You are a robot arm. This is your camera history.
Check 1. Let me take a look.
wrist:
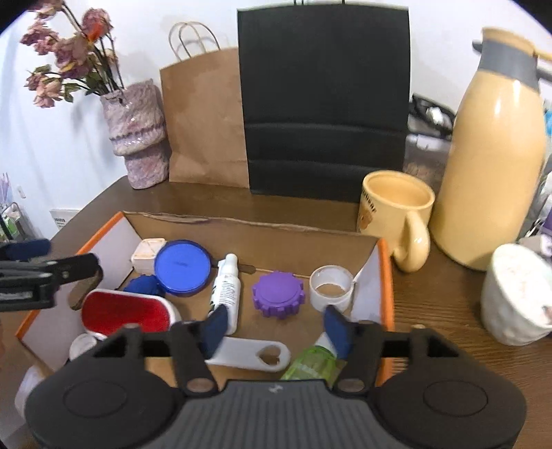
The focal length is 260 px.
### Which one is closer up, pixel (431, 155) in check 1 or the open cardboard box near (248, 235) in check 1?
The open cardboard box near (248, 235) in check 1

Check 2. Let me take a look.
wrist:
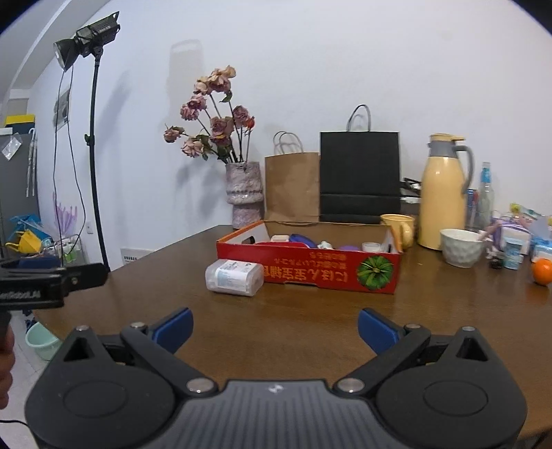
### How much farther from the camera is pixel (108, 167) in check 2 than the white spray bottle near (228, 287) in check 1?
98.0 cm

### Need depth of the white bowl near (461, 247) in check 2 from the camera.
44.1 cm

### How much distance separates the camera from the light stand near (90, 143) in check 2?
77.5 cm

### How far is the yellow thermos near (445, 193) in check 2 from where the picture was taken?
53.8 cm

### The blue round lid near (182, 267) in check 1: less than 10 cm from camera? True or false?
False

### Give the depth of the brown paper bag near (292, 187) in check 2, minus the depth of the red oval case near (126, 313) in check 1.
63.5 cm

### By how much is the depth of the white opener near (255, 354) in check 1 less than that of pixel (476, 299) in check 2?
12.8 cm

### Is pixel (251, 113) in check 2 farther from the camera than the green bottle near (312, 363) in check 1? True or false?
True

